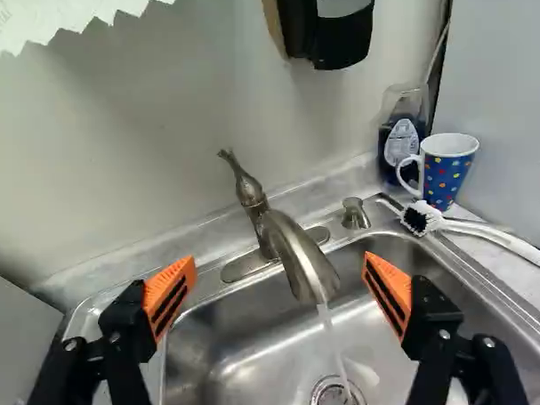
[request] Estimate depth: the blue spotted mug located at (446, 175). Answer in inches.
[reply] Depth: 14.9 in.
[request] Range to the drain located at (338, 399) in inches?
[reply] Depth: 16.4 in.
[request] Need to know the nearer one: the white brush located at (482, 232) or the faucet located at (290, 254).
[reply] The faucet is in front.
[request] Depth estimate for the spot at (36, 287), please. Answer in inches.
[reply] Approximately 18.3 in.
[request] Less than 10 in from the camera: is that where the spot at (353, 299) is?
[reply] No
